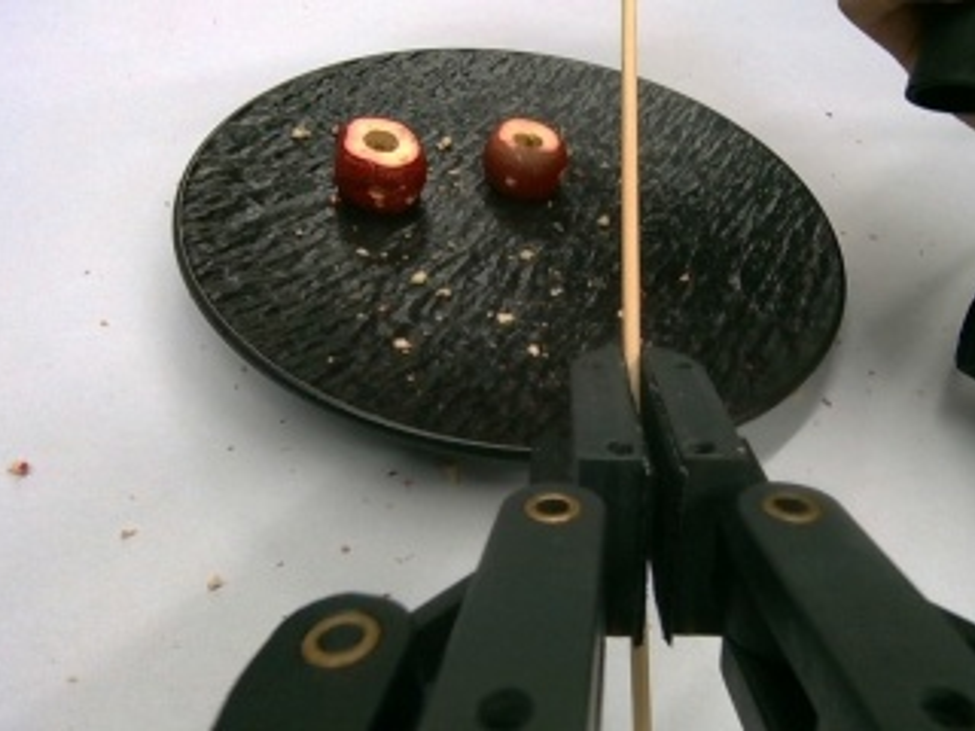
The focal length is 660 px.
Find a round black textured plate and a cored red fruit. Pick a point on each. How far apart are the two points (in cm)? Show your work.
Round black textured plate: pixel (418, 315), depth ~ 18.6 cm
Cored red fruit: pixel (379, 144), depth ~ 21.7 cm
Gap in the image plane ~ 6.2 cm
Depth gap = 21.7 - 18.6 = 3.1 cm
Distance = sqrt(gap in the image plane**2 + depth gap**2) = sqrt(6.2**2 + 3.1**2) = 6.9 cm
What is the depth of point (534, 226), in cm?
22.7
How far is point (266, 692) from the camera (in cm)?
5.0
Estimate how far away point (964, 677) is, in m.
0.046
